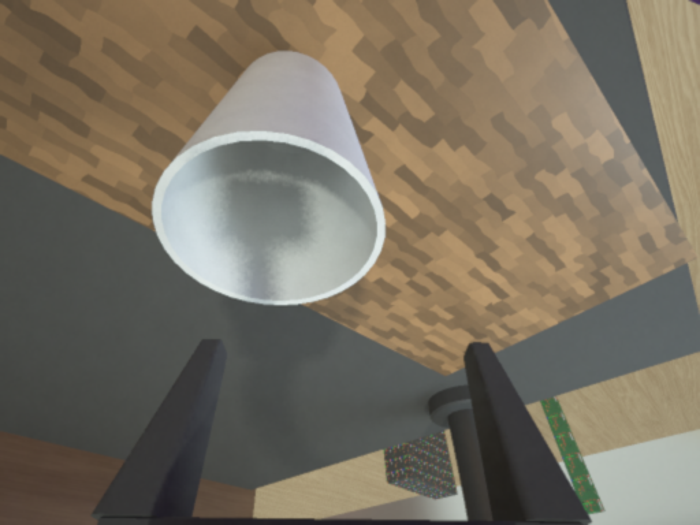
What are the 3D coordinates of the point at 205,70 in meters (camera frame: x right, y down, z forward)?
(-0.078, -0.104, 0.213)

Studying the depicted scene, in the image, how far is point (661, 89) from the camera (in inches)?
46.68

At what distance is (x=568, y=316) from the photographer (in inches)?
15.66

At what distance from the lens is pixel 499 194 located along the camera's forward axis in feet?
0.926

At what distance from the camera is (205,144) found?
12.3cm

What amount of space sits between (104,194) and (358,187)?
0.630 feet

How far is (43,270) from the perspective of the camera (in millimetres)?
320

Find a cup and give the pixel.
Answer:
[272, 190]

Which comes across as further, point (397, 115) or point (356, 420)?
point (356, 420)

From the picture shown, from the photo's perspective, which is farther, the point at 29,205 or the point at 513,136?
the point at 29,205

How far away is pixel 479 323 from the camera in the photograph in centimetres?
40.0

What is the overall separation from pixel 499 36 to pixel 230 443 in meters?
0.633

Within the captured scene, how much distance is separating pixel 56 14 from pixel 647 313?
0.527m

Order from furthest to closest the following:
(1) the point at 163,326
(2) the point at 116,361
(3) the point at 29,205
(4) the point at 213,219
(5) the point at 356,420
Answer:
(5) the point at 356,420, (2) the point at 116,361, (1) the point at 163,326, (3) the point at 29,205, (4) the point at 213,219

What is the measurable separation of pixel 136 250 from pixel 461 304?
0.287 meters

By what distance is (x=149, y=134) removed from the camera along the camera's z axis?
23.8 centimetres

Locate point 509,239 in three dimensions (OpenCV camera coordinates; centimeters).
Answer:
(12.8, -1.8, 31.6)

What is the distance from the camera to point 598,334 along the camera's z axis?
0.429 m
